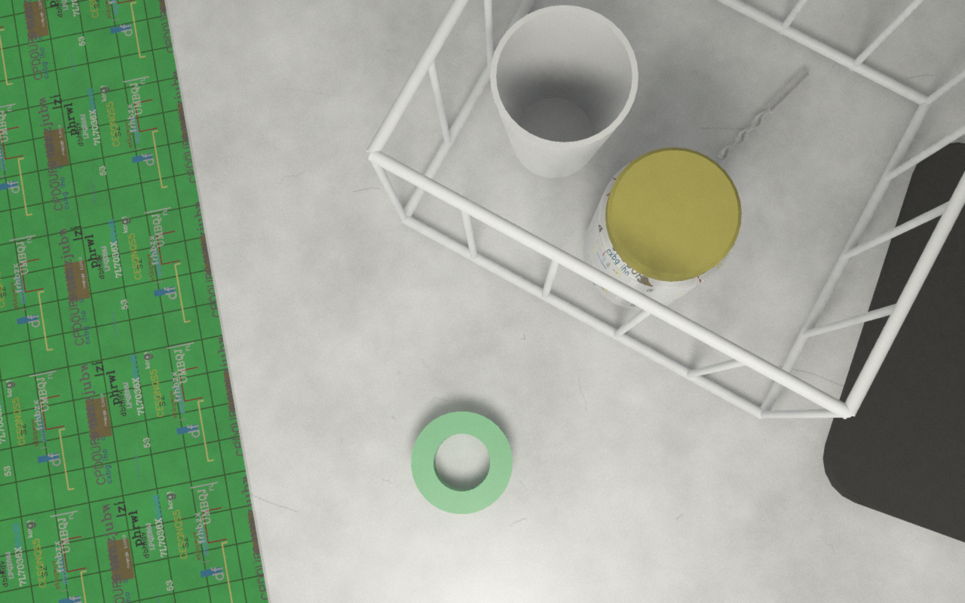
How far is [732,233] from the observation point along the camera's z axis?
47.3cm

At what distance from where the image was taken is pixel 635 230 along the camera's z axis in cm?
47.4

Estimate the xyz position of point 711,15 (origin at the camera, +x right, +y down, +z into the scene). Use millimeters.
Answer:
(139, -173, 613)

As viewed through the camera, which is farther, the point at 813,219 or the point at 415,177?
the point at 813,219

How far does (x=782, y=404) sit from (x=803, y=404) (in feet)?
0.038

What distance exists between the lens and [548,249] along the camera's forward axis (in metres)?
0.444

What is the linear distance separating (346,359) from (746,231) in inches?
9.75

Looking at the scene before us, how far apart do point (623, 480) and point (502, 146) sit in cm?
20.9

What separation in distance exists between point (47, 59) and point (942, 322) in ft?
4.716

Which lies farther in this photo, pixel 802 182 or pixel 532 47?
pixel 802 182

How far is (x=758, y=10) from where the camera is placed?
0.606 m

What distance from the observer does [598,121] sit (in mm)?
583

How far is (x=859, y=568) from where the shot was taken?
1.881 feet

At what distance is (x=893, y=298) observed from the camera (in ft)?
1.905

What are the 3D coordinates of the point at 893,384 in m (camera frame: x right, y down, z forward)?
(0.233, 0.047, 0.575)

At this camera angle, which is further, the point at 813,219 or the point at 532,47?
the point at 813,219

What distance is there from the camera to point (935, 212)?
462mm

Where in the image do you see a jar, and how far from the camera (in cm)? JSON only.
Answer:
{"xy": [664, 224], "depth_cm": 47.4}
